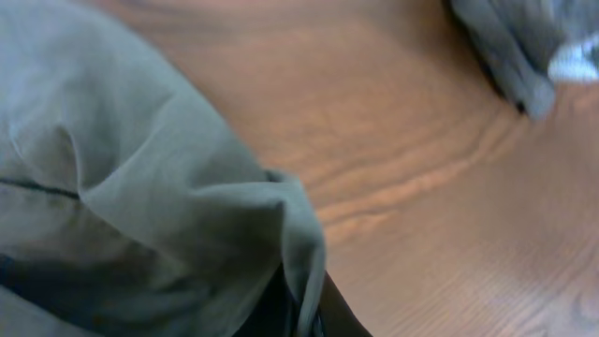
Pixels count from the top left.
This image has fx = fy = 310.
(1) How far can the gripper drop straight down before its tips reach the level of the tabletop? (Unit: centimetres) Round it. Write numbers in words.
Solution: Thirteen centimetres.
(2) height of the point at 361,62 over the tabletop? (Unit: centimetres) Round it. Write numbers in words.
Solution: Zero centimetres.
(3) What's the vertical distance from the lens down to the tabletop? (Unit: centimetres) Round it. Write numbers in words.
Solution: Twenty-three centimetres.
